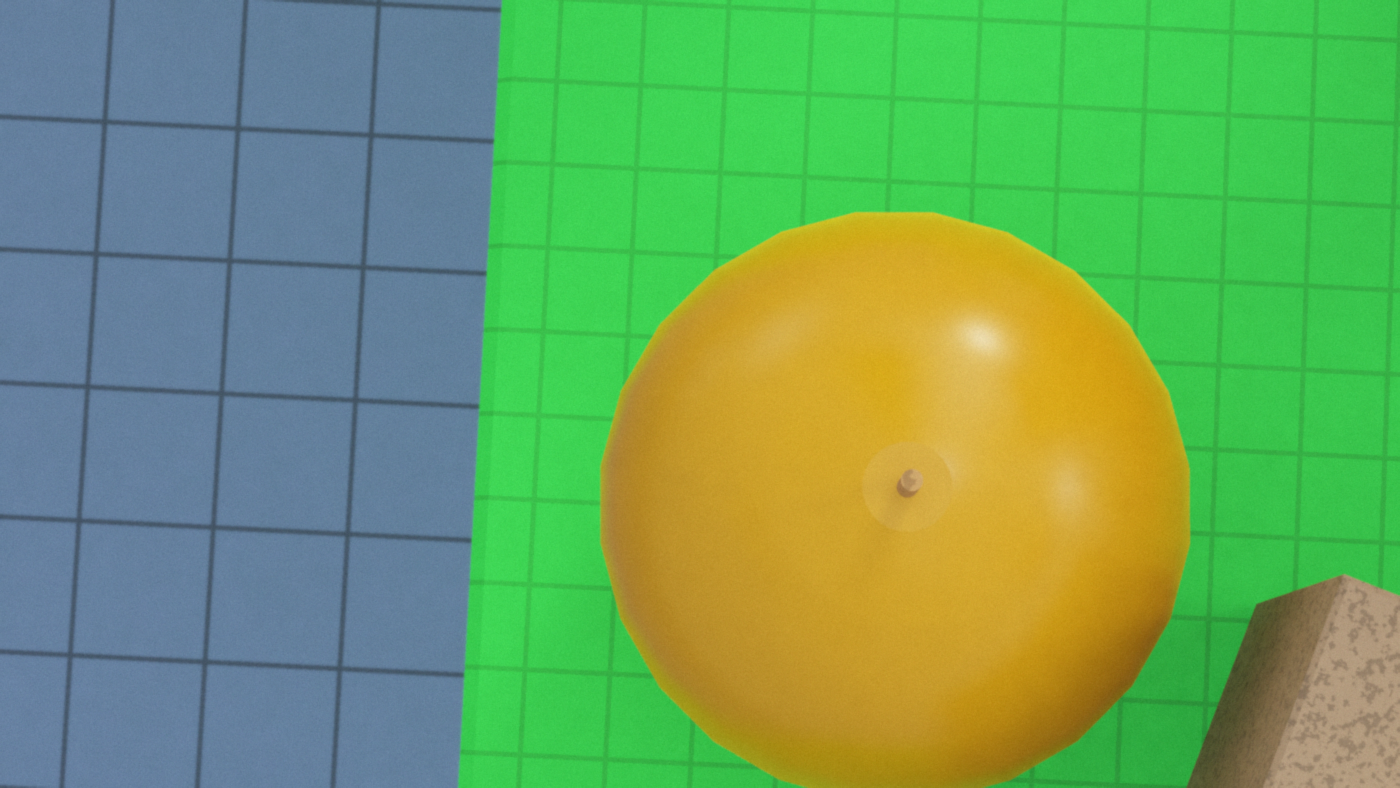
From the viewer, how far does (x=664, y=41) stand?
0.552 metres

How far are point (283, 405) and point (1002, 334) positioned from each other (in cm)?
79.8

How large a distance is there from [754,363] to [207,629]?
79.3cm

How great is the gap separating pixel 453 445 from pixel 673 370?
77.4 cm

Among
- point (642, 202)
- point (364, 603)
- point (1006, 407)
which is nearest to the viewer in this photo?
point (1006, 407)

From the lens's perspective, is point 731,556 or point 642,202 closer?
point 731,556

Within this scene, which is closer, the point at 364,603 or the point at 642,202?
the point at 642,202

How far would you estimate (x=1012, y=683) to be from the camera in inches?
19.12

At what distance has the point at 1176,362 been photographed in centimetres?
54.8

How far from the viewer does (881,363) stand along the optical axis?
48.2 cm

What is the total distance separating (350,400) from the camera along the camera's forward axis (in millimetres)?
1267

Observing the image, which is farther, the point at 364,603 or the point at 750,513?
the point at 364,603

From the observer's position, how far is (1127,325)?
508mm

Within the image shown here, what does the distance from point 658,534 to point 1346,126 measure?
12.1 cm

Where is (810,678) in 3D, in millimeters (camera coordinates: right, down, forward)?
(13, 33, 484)

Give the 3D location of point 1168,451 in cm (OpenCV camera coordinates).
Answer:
(5.6, 0.7, 49.8)

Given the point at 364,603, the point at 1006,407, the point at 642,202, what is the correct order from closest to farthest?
the point at 1006,407, the point at 642,202, the point at 364,603

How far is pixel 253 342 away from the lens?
1269 millimetres

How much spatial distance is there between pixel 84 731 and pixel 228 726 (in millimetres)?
44

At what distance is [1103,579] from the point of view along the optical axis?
0.486 metres

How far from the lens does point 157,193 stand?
1273 millimetres

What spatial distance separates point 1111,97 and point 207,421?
746mm

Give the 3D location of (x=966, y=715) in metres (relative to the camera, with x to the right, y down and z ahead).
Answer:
(0.031, 0.038, 0.487)
